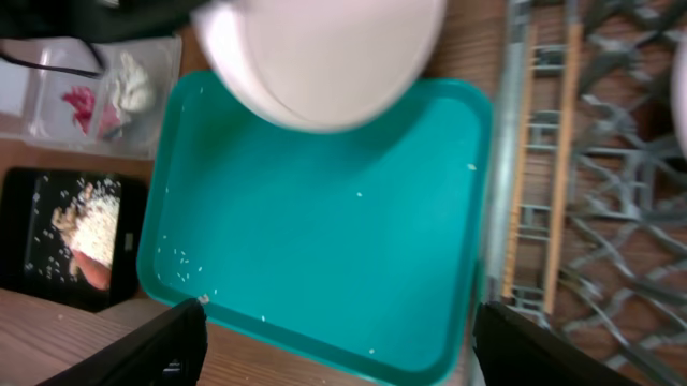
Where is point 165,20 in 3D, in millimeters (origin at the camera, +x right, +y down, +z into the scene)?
(-82, -80, 161)

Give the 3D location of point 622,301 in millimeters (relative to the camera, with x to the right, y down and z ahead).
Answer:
(225, 88, 276)

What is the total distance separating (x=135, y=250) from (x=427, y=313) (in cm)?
39.2

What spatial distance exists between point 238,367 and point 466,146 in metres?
0.36

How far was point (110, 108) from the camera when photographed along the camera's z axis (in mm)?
477

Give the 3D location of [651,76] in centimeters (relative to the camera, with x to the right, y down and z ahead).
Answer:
(25.9, -9.6, 28.8)

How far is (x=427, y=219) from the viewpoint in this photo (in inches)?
13.56

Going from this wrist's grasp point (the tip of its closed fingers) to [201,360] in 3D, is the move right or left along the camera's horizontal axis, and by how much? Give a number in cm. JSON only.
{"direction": "left", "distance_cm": 3.7}

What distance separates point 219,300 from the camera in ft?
1.40

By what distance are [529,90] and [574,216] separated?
11.6 cm

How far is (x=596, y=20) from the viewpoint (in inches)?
11.35

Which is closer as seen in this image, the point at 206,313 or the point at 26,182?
the point at 206,313

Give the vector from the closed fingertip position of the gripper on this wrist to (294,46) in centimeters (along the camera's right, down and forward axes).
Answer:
(-2.5, -11.6, 9.9)

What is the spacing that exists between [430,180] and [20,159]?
704 mm

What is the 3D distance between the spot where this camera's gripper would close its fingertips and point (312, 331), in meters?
0.31

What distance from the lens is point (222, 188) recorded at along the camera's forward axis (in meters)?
0.44

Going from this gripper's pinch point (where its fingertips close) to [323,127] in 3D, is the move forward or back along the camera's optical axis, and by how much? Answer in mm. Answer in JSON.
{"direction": "forward", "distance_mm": 121}

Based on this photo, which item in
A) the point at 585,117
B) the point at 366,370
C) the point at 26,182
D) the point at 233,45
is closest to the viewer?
the point at 233,45

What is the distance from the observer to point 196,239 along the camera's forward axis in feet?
1.46

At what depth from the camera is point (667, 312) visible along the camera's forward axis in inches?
10.30

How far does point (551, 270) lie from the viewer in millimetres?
277

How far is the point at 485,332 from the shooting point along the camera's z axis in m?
0.09

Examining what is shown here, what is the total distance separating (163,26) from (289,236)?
0.27m

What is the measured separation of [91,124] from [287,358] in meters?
0.42

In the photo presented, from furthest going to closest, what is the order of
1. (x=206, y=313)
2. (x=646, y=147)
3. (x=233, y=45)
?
(x=206, y=313) > (x=646, y=147) > (x=233, y=45)

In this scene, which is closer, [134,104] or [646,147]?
[646,147]
